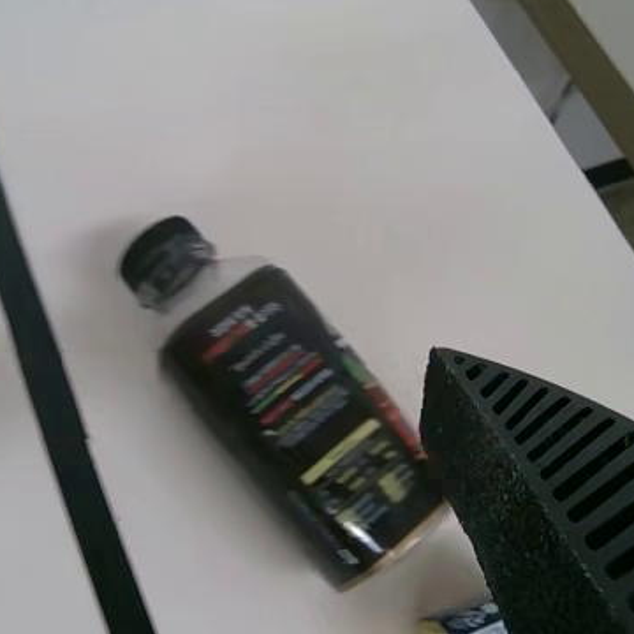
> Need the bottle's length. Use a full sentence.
The estimate for the length of the bottle is 6.7 in.
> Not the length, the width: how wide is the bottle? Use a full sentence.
Measured across, the bottle comes to 2.4 in.
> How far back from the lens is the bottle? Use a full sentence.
The distance between the lens and the bottle is 10.4 in.
